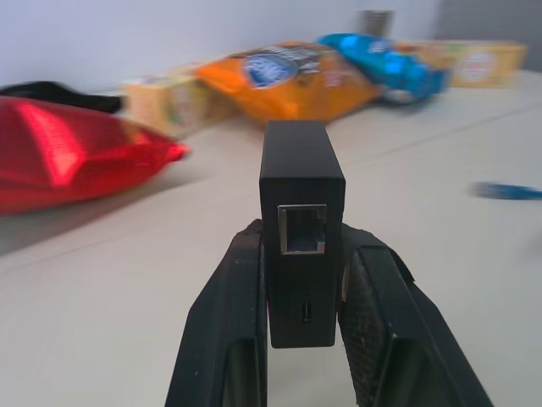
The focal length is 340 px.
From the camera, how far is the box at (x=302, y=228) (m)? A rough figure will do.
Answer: Looks like 0.08m.
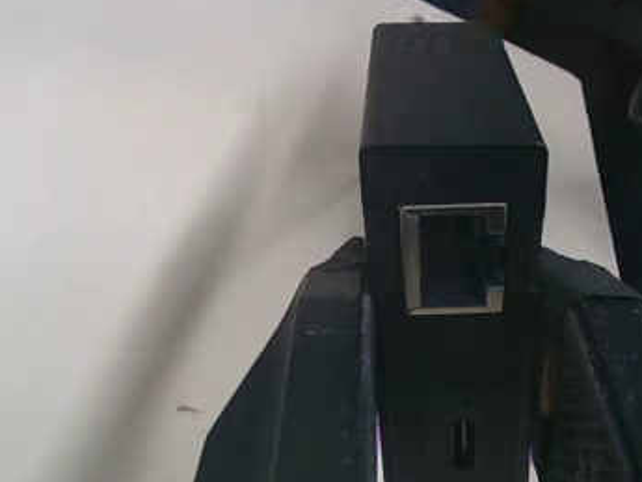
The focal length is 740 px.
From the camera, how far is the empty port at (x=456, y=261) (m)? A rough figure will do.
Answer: Looks like 0.08m.
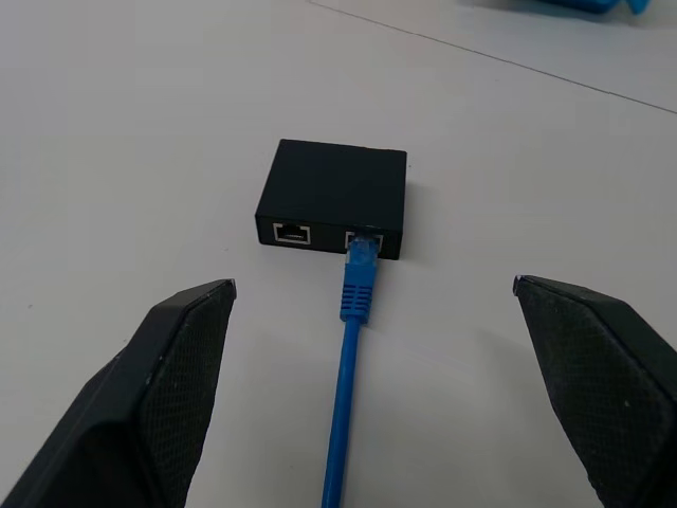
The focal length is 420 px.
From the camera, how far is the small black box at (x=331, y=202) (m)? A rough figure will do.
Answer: Looks like 0.15m.
